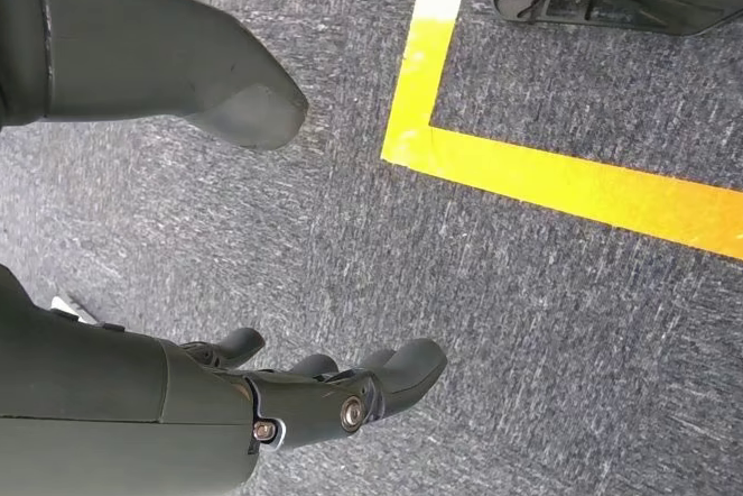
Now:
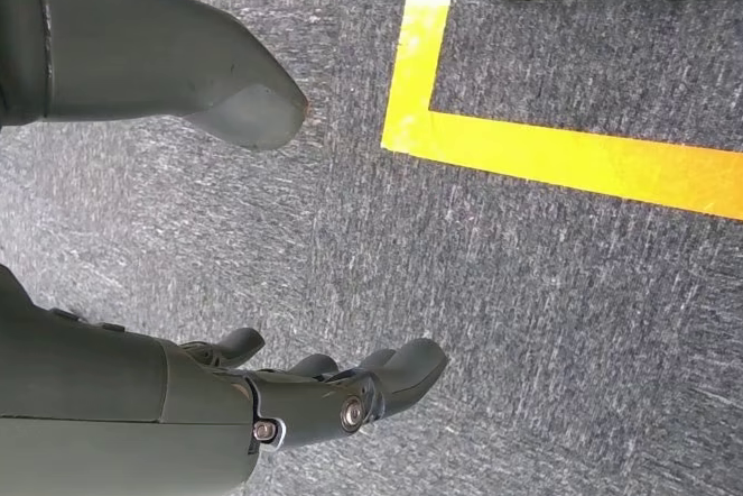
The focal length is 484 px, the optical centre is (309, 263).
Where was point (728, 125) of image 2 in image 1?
[719, 161]
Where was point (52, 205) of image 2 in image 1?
[56, 192]
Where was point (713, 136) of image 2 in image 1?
[703, 171]
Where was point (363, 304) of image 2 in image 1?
[355, 311]
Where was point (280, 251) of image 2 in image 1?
[277, 254]
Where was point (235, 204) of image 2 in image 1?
[236, 204]
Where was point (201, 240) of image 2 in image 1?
[200, 237]
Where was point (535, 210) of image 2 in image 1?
[526, 231]
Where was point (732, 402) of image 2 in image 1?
[705, 432]
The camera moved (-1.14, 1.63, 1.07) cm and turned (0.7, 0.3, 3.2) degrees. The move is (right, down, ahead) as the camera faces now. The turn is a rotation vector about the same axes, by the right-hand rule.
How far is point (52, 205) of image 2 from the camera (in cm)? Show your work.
In image 1: (56, 192)
Lens distortion: small
Without the rotation = (56, 192) rotated by (-0.7, -0.3, -3.2) degrees = (50, 212)
Disparity in y = 212 − 205 = 7 px, too small to triangulate
Estimated depth ≈ 126.1 cm
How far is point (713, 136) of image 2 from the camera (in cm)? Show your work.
In image 1: (703, 171)
Lens distortion: small
Without the rotation = (703, 171) rotated by (-0.7, -0.3, -3.2) degrees = (692, 156)
Disparity in x = 692 − 713 = -21 px
Pixels from centre = 692 − 309 = 383 px
Depth = (focal length × move right − pixels from centre × move ahead) ÷ disparity = (484 × (-1.14) − 383 × 1.07) ÷ (-21) = (-551.76 − 409.81) ÷ (-21) = -961.57 ÷ (-21) = 45.8 cm
